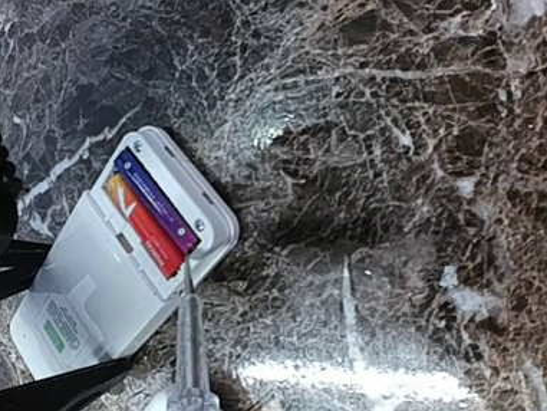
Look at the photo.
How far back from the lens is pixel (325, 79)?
142 mm.
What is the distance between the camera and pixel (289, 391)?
157 mm.
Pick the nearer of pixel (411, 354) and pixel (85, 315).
Pixel (411, 354).
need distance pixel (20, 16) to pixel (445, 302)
230 mm.
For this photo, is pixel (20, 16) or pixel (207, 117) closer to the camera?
Pixel (207, 117).
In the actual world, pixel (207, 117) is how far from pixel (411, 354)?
100 mm.
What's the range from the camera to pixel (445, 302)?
130 mm.
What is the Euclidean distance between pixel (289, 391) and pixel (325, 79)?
100 mm.
